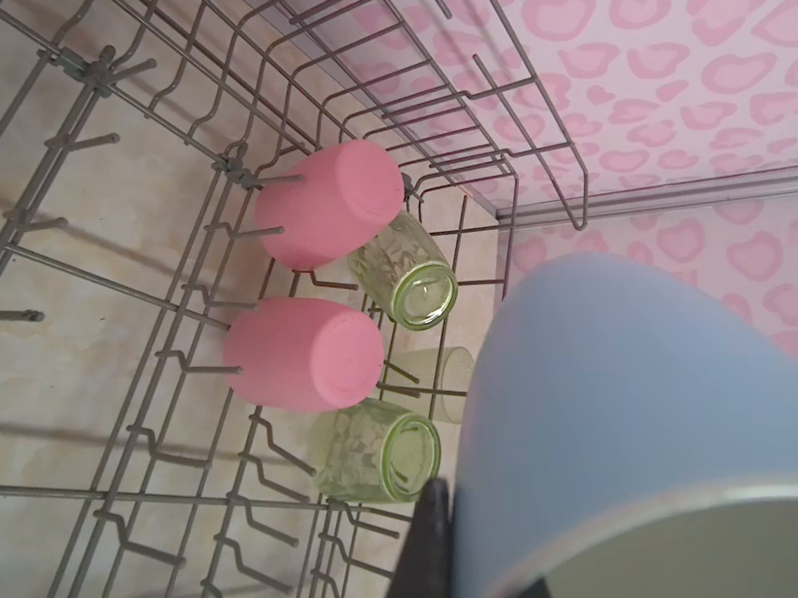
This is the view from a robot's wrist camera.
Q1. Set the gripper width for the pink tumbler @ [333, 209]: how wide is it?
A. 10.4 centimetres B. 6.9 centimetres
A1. B.

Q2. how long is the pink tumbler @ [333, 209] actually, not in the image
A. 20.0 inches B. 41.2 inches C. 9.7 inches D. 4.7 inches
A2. D.

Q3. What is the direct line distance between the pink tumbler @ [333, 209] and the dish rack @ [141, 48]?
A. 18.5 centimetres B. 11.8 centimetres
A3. A.

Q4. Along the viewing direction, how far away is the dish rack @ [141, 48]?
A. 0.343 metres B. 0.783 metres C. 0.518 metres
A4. A.

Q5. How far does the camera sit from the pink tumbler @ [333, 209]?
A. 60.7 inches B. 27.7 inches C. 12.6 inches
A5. C.

